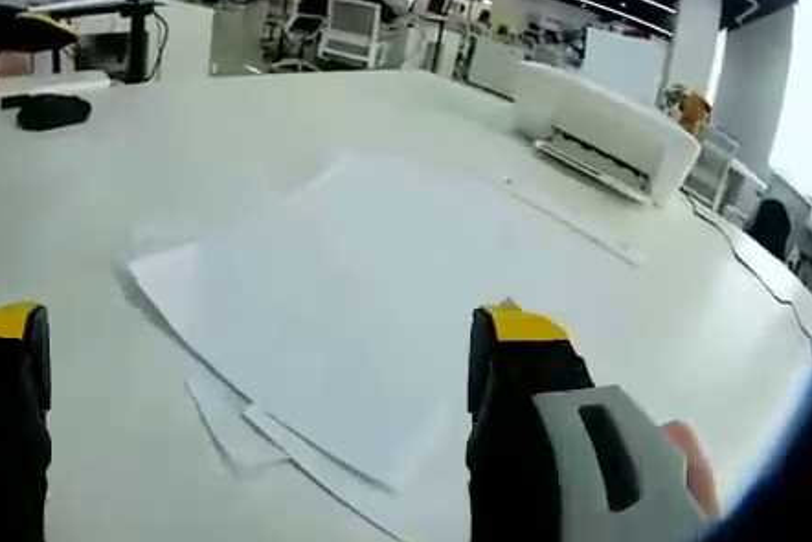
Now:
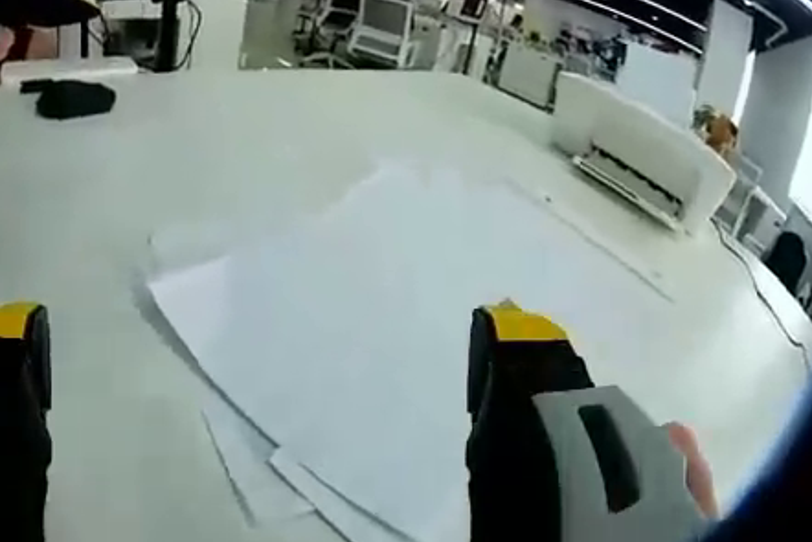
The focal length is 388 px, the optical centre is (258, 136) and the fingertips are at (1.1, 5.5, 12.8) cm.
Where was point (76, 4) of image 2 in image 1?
[56, 31]
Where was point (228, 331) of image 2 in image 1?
[206, 307]
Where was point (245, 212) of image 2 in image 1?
[216, 204]
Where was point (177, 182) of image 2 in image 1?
[152, 181]
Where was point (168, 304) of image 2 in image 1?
[148, 284]
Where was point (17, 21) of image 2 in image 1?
[3, 47]
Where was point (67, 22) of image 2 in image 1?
[47, 47]
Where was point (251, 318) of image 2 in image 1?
[224, 293]
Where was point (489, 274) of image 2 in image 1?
[454, 255]
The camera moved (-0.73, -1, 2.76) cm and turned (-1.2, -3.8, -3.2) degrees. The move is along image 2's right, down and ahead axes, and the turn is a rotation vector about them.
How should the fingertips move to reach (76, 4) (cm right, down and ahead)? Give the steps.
Match in image 1: (56, 31)
Lens distortion: too large to triangulate
Estimated depth ≈ 20.5 cm
Right of the camera ≈ -10.9 cm
Down from the camera ≈ -7.9 cm
From the fingertips = (right, down, depth) - fingertips = (-10.9, -7.9, 20.5) - (1.1, 5.5, 12.8) = (-12.0, -13.4, 7.7) cm
Would closing now pinch that exact spot? no
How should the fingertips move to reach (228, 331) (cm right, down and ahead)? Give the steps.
Match in image 1: (206, 307)
Lens distortion: too large to triangulate
Estimated depth ≈ 19.3 cm
Right of the camera ≈ -1.6 cm
Down from the camera ≈ 10.7 cm
From the fingertips = (right, down, depth) - fingertips = (-1.6, 10.7, 19.3) - (1.1, 5.5, 12.8) = (-2.7, 5.2, 6.5) cm
Would closing now pinch that exact spot? no
